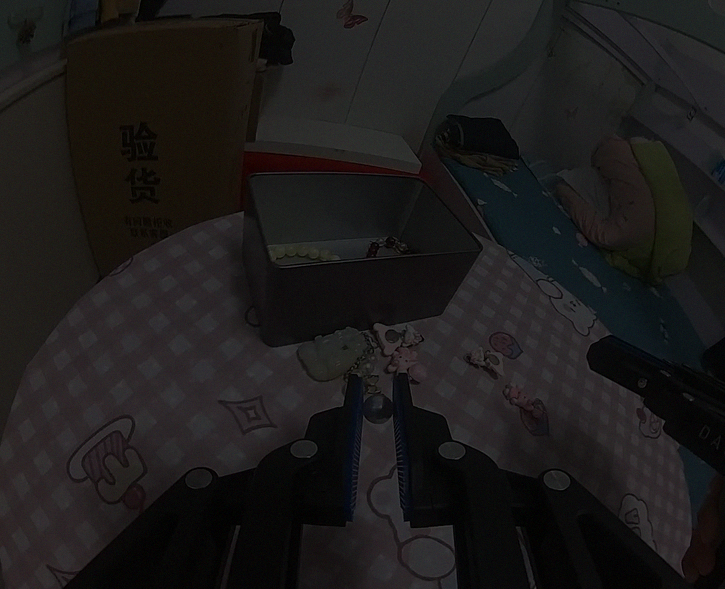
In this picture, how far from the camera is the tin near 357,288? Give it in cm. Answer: roughly 20.0 cm
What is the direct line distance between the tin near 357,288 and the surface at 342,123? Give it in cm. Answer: roughly 143.1 cm
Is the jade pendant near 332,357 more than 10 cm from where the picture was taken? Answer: yes
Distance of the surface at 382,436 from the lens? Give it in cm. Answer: roughly 18.9 cm
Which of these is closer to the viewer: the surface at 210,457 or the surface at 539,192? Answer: the surface at 210,457
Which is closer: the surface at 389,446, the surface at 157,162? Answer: the surface at 389,446
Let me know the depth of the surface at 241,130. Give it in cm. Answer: roughly 81.3 cm
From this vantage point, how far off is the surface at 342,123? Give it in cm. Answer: roughly 140.4 cm
